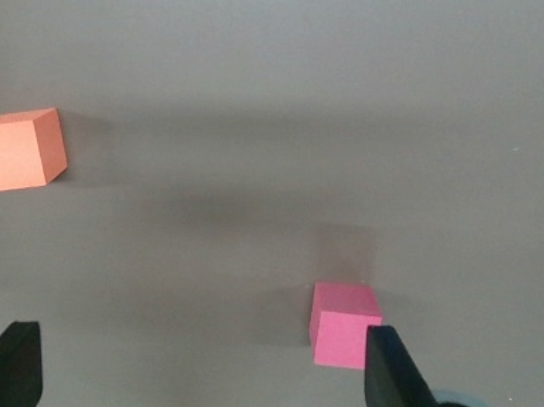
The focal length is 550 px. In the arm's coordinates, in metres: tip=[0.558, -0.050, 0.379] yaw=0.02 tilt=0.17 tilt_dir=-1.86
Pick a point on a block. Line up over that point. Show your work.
Block: at (19, 148)
Going straight down, the gripper lands at: (249, 96)
Error right in the picture: about -0.206 m
Error up in the picture: about -0.034 m
Picture right, in the arm's axes = (cos(yaw), sin(yaw)) = (cos(0.02), sin(0.02)) = (1.000, 0.020)
Picture up, in the arm's axes = (-sin(yaw), cos(yaw)) = (-0.020, 1.000)
Move = error right * picture right + error up * picture up = -0.206 * (1.000, 0.020) + (-0.034) * (-0.020, 1.000) = (-0.205, -0.038) m
New position = tip + move = (0.558, -0.050) + (-0.205, -0.038) = (0.353, -0.088) m
Length of the move = sqrt((-0.205)^2 + (-0.038)^2) = 0.208 m
Already lined up (within 0.02 m)? 0.208 >= 0.02, so no
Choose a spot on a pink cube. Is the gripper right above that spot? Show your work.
Pink cube: at (344, 308)
Going straight down, the gripper lands at: (249, 96)
Error right in the picture: about 0.092 m
Error up in the picture: about -0.201 m
Picture right, in the arm's axes = (cos(yaw), sin(yaw)) = (cos(0.02), sin(0.02)) = (1.000, 0.020)
Picture up, in the arm's axes = (-sin(yaw), cos(yaw)) = (-0.020, 1.000)
Move = error right * picture right + error up * picture up = 0.092 * (1.000, 0.020) + (-0.201) * (-0.020, 1.000) = (0.096, -0.199) m
New position = tip + move = (0.558, -0.050) + (0.096, -0.199) = (0.654, -0.249) m
Length of the move = sqrt(0.096^2 + (-0.199)^2) = 0.221 m
Lined up (within 0.02 m)? 0.221 >= 0.02, so no
